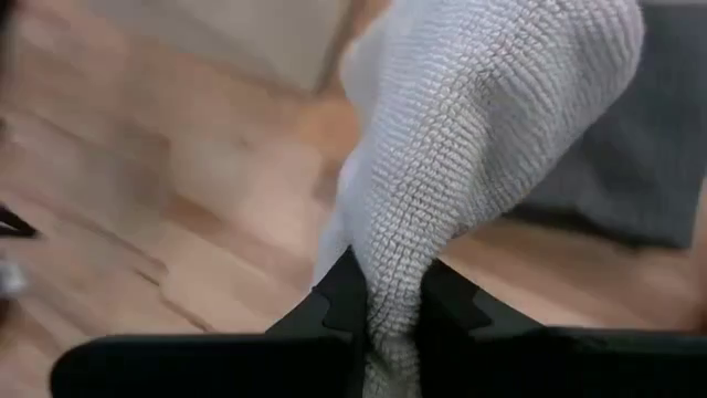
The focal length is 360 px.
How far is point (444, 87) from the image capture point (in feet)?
0.250

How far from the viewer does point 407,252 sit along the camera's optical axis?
79mm

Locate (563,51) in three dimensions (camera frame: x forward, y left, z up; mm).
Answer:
(74, -44, 31)

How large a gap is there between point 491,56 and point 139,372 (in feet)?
0.257

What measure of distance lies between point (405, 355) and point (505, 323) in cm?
2.6

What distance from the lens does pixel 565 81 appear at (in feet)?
0.253

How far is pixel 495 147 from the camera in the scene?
0.083 metres

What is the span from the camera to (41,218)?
1.285ft

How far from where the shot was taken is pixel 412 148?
3.10 inches

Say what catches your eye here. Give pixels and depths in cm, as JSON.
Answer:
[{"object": "towel", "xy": [389, 239], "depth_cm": 7.9}]

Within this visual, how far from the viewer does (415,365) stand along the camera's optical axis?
0.261 feet

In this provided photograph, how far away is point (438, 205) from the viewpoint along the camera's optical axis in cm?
8.0

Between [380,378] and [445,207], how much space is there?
4.2cm

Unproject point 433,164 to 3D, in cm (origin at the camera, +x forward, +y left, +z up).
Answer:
(7.8, -1.8, 0.8)
